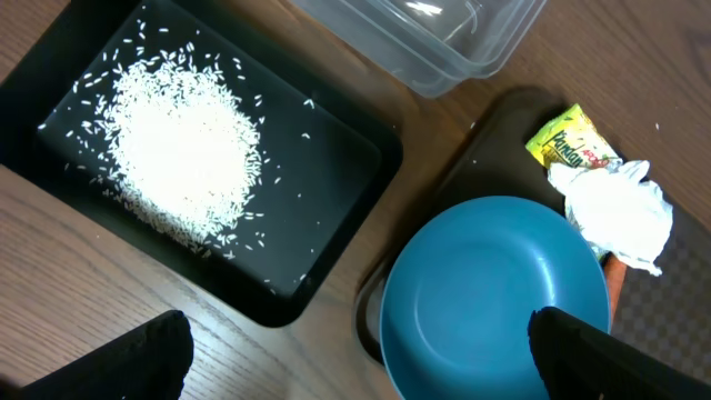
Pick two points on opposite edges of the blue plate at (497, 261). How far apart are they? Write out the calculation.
Real size ≈ 19.2 cm
Edges: (384, 298), (608, 298)
Size in the image = 608 - 384 = 224 px
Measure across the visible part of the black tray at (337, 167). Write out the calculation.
Real size ≈ 28.5 cm
Edges: (40, 39), (353, 233)
Size in the image = √((353 - 40)² + (233 - 39)²) = 368 px
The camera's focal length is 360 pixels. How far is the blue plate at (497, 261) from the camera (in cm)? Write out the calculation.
Depth = focal length · real size / size in the image = 360 · 19.2 / 224 = 30.9 cm
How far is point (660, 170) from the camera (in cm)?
37.8
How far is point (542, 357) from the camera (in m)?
0.090
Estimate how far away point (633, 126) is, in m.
0.375
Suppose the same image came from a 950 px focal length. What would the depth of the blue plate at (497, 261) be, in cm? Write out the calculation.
Depth = focal length · real size / size in the image = 950 · 19.2 / 224 = 81.4 cm
